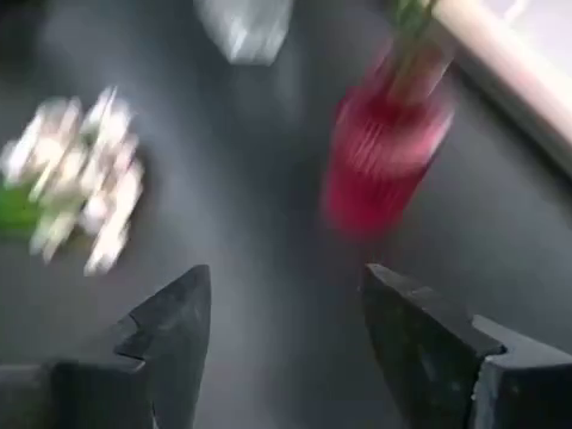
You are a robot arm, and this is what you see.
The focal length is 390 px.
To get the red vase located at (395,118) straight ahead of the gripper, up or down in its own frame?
up
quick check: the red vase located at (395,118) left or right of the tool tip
right
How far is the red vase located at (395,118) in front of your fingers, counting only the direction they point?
0.096 m
